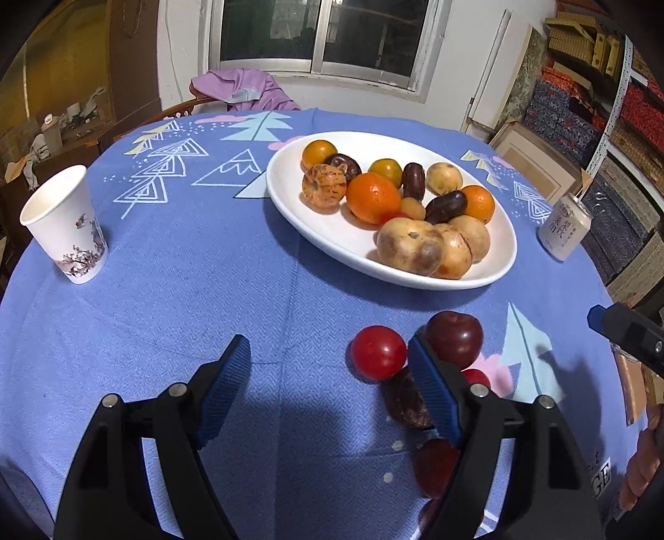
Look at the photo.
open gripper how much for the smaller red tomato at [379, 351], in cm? approx. 3.0 cm
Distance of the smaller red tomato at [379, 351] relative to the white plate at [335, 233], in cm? approx. 11.1 cm
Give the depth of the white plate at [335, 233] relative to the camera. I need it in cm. approx. 20.7 cm
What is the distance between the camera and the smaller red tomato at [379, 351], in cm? approx. 12.7 cm
